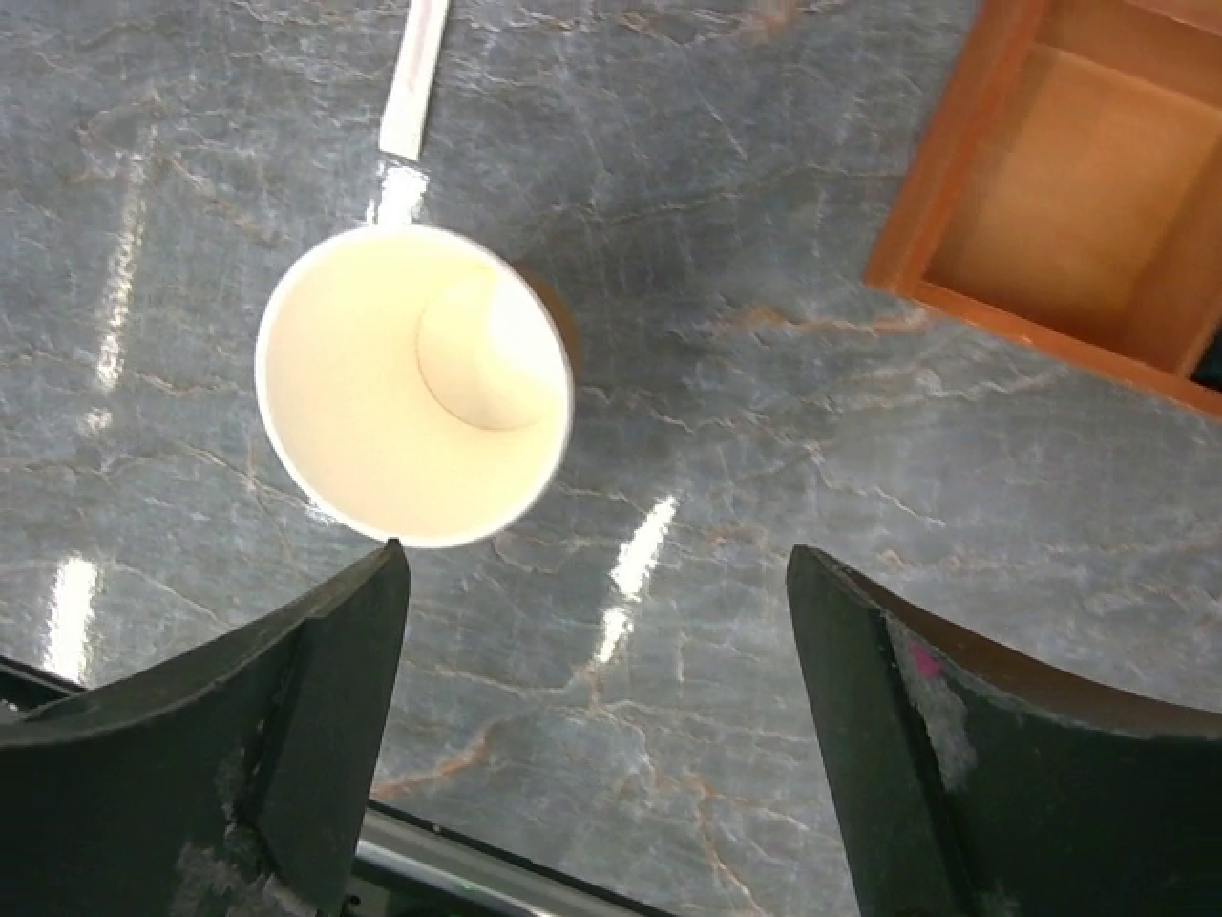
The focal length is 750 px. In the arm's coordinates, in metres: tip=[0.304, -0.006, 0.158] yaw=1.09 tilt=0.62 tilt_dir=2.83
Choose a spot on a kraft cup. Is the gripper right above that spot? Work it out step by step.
Kraft cup: pixel (413, 362)
Where the gripper would land: (645, 419)
Gap right in the picture ~ -0.089 m
Gap up in the picture ~ 0.023 m
Picture right, in the arm's axes = (cos(yaw), sin(yaw)) = (cos(1.09), sin(1.09)) = (0.462, 0.887)
Picture up, in the arm's axes = (-sin(yaw), cos(yaw)) = (-0.887, 0.462)
Move = gap right * picture right + gap up * picture up = -0.089 * (0.462, 0.887) + 0.023 * (-0.887, 0.462) = (-0.062, -0.068) m
Goal = tip + move = (0.304, -0.006) + (-0.062, -0.068) = (0.242, -0.074) m
Length of the move = sqrt((-0.062)**2 + (-0.068)**2) = 0.092 m
Lined up (within 0.02 m)? 0.092 >= 0.02, so no
